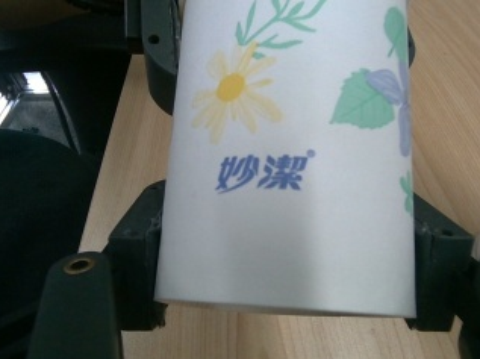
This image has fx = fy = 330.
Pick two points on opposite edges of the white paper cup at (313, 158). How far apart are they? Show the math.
Real span ≈ 5.0 cm
Edges: (171, 158), (409, 158)
Span in pixels = 409 - 171 = 238 px
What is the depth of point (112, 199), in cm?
20.9
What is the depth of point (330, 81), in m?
0.062
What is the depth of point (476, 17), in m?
0.374
